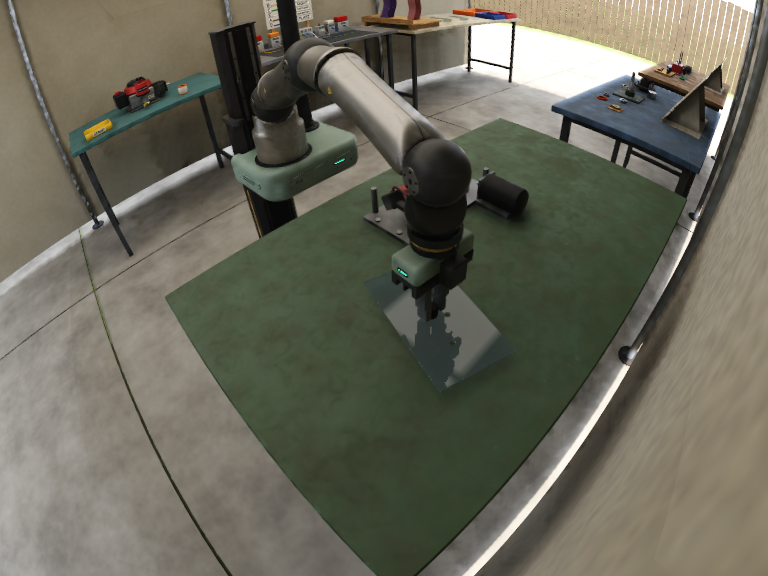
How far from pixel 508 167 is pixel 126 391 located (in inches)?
69.52

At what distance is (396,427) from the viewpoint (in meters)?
0.493

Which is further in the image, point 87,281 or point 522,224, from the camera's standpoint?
point 87,281

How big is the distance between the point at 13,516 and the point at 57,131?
7.875ft

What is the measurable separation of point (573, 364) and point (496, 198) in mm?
384

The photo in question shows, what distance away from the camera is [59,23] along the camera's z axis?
5.184 feet

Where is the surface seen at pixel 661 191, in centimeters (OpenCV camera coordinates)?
(73.4, -25.5, 86.0)

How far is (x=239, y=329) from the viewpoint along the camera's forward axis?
0.623 m

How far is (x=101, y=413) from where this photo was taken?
4.680ft

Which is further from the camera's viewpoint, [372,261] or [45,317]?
[45,317]

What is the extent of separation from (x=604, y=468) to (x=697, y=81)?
3.246 metres

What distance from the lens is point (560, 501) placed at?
0.642 m

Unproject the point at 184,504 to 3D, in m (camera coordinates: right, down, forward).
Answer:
(-0.726, 0.788, 1.181)

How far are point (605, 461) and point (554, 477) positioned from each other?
2.708 ft

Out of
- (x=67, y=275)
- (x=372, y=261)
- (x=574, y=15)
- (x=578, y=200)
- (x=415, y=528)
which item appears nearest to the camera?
(x=415, y=528)

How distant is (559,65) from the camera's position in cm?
489.5

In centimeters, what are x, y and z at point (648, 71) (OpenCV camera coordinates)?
(187.2, -153.2, 210.2)

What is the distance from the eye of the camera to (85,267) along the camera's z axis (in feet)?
7.148

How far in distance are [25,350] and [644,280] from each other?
2.857m

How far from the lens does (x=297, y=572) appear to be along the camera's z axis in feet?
3.342

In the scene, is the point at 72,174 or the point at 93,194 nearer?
the point at 72,174

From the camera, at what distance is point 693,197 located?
235.9cm

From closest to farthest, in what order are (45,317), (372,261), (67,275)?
(372,261)
(45,317)
(67,275)
